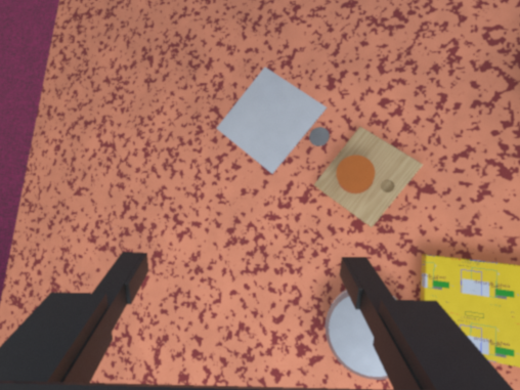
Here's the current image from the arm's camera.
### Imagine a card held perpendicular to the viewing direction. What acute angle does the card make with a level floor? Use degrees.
19°

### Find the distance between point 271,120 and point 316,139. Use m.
0.066 metres

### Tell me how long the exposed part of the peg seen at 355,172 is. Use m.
0.020 metres

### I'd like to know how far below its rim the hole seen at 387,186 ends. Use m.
0.006 metres

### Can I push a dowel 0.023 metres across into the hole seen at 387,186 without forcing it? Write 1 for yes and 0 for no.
0

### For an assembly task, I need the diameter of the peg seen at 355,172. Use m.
0.040 metres

